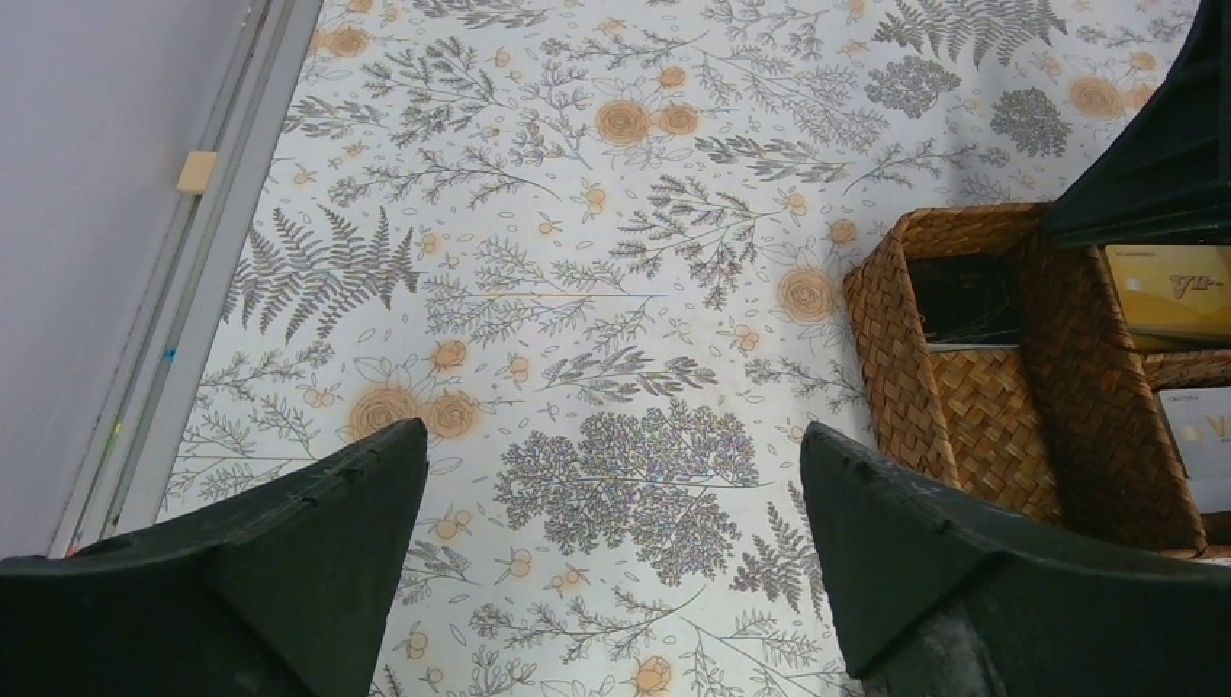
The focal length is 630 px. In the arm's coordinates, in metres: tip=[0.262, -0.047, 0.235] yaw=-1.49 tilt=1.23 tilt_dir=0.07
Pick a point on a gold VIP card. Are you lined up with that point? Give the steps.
Gold VIP card: pixel (1173, 279)
Where the gripper would land if it went straight down: (605, 525)
Gap right in the image ~ 0.353 m
Gap up in the image ~ 0.145 m
Image right, in the arm's axes = (cos(yaw), sin(yaw)) = (cos(-1.49), sin(-1.49)) = (0.081, -0.997)
Image up, in the arm's axes = (-sin(yaw), cos(yaw)) = (0.997, 0.081)
Move = gap right * image right + gap up * image up = 0.353 * (0.081, -0.997) + 0.145 * (0.997, 0.081) = (0.173, -0.340) m
Goal = tip + move = (0.262, -0.047) + (0.173, -0.340) = (0.435, -0.387) m
Distance to move = sqrt(0.173**2 + (-0.340)**2) = 0.381 m
Lined up (within 0.02 m)? 0.381 >= 0.02, so no
